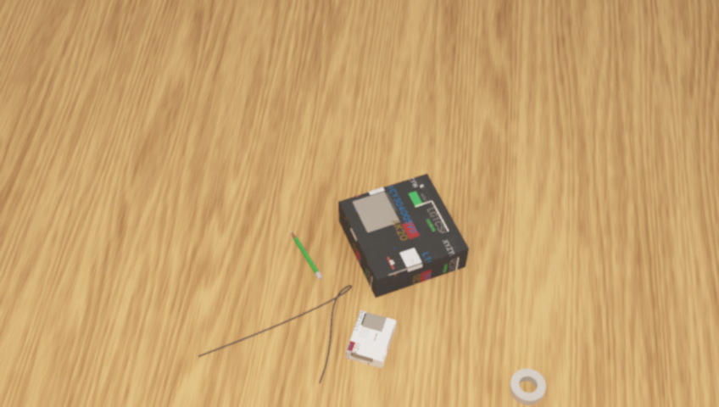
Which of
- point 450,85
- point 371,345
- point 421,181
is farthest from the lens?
point 450,85

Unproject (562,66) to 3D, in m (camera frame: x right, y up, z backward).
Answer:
(0.448, 0.302, -2.252)

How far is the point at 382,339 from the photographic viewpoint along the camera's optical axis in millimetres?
1819

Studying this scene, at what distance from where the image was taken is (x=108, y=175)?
2.059 meters

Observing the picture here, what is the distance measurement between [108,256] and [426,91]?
2.482ft

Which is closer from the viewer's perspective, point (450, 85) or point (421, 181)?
point (421, 181)

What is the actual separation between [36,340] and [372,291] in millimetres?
616

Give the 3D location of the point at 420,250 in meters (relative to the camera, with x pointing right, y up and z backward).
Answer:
(0.113, -0.087, -1.884)

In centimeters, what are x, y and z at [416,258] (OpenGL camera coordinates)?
(10.5, -10.0, -187.4)

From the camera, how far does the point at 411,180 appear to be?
6.494 feet

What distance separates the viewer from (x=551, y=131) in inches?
84.39

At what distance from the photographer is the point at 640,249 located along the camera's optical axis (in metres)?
1.971

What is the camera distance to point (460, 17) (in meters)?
2.339

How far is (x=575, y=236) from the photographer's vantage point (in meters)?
1.987

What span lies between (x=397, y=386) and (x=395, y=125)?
597 millimetres

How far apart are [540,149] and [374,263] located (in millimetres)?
480

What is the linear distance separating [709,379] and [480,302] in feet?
1.394

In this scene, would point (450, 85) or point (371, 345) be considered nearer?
point (371, 345)

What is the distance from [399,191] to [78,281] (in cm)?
62.9

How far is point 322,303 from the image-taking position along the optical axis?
188.8cm

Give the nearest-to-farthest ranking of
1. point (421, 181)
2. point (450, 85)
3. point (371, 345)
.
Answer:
point (371, 345), point (421, 181), point (450, 85)

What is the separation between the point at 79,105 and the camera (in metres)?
2.168

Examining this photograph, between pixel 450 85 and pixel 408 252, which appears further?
pixel 450 85
